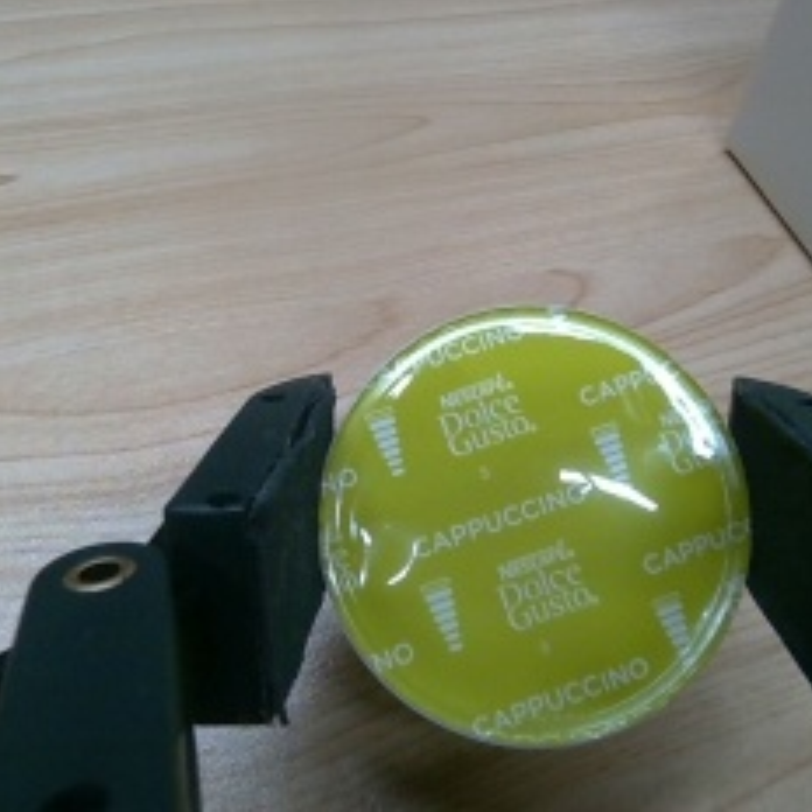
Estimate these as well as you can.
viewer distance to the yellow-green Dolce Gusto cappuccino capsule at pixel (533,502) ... 82 millimetres.
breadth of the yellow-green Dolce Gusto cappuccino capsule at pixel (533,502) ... 48 millimetres.
